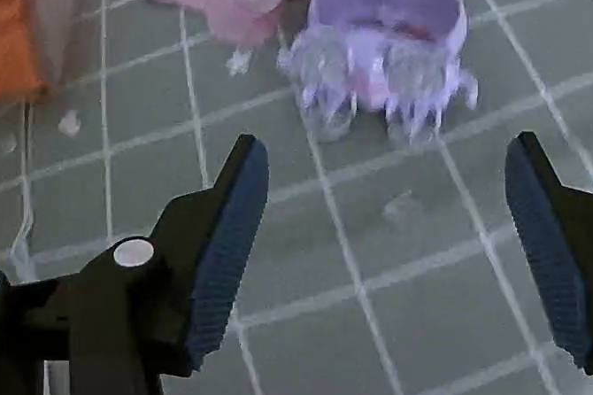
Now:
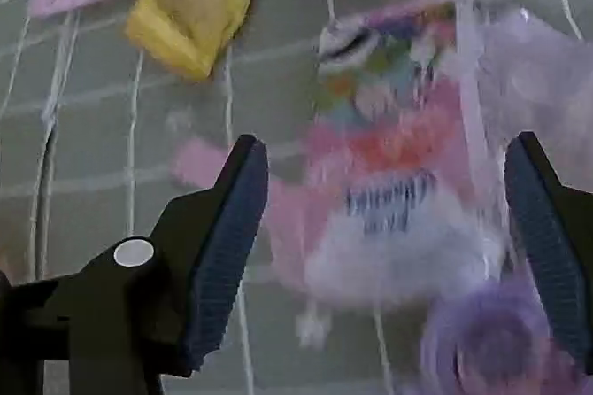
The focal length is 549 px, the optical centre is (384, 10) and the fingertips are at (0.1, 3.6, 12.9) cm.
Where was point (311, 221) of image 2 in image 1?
out of view
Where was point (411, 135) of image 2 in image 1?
out of view
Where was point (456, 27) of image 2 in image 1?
out of view
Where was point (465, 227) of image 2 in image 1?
out of view
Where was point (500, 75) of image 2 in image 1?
out of view
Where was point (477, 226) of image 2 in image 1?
out of view
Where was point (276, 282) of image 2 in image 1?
[213, 38]
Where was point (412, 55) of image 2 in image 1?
out of view
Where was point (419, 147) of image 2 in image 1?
out of view
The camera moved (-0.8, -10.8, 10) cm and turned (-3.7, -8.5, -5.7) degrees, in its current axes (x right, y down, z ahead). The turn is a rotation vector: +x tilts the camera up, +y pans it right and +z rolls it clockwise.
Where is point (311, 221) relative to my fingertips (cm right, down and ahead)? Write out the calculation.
Match in image 1: out of view, so can't triangulate
Depth by eye ~ 16.3 cm
Right of the camera ~ -2.3 cm
Down from the camera ~ 6.7 cm
Offset = (right, down, depth) - fingertips = (-2.3, 6.7, 16.3) - (0.1, 3.6, 12.9) = (-2.4, 3.1, 3.4) cm
Would closing now pinch that exact spot? no
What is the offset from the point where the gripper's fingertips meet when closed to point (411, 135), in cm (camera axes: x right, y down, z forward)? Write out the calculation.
Match in image 1: out of view, so can't triangulate
Depth by eye ~ 16.9 cm
Right of the camera = (x - centre x) * depth / focal length = (411 - 384) * 16.9 / 549 = 0.8 cm
Down from the camera = (y - centre y) * depth / focal length = (135 - 10) * 16.9 / 549 = 3.8 cm
Offset = (right, down, depth) - fingertips = (0.8, 3.8, 16.9) - (0.1, 3.6, 12.9) = (0.7, 0.2, 4.0) cm
Would closing now pinch that exact spot? no
